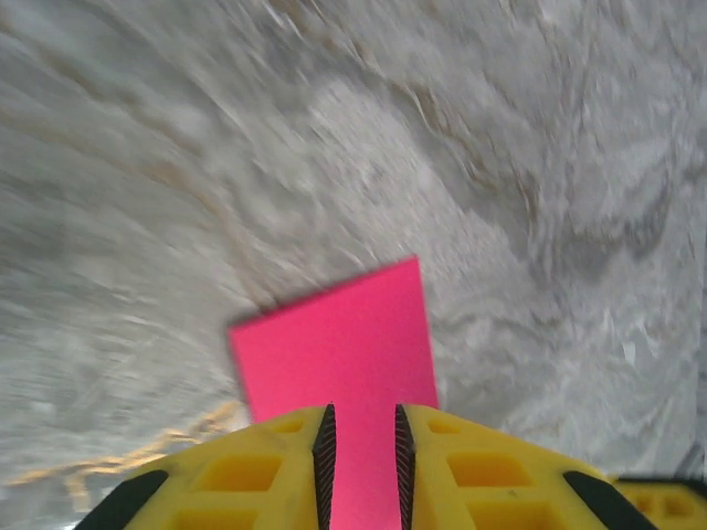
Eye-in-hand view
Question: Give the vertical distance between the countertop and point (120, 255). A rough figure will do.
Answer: 0 cm

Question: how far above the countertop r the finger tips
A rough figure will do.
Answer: 7 cm

